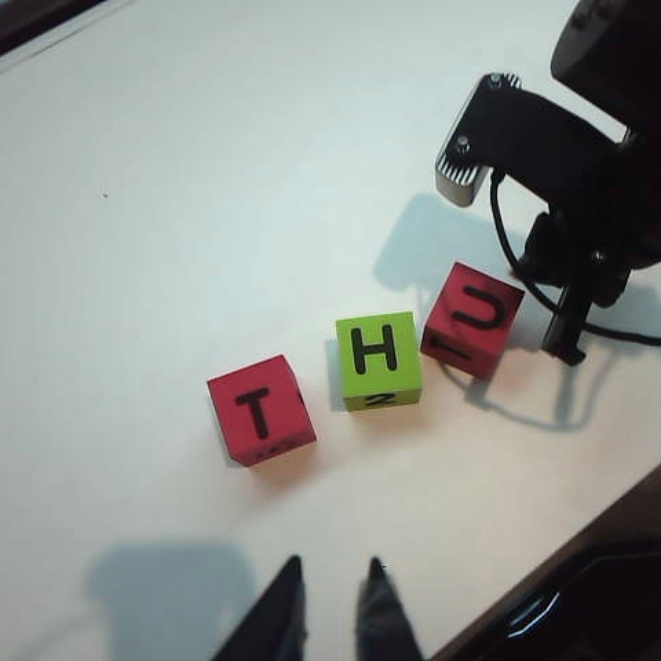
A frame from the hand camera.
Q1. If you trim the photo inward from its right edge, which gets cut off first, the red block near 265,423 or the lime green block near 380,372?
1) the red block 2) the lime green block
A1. 2

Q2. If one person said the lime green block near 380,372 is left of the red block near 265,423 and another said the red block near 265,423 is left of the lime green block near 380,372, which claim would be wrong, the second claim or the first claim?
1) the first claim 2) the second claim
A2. 1

